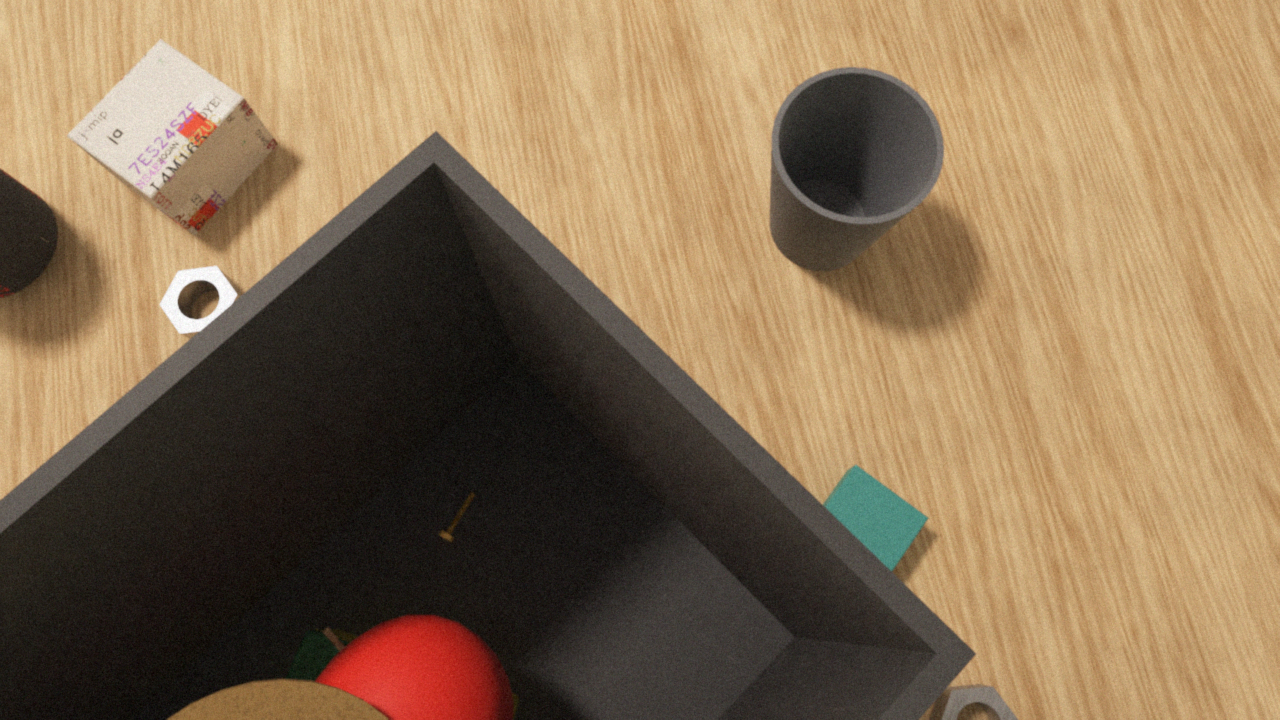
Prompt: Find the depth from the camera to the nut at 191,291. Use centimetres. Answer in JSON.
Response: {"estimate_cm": 48.4}

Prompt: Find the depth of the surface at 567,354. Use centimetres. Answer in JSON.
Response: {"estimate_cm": 34.6}

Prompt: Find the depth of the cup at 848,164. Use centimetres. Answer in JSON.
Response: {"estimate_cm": 49.0}

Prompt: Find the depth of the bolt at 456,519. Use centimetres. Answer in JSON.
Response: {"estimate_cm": 45.7}

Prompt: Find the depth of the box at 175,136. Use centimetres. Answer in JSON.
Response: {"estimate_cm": 46.2}

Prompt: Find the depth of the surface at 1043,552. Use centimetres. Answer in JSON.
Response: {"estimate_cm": 46.4}

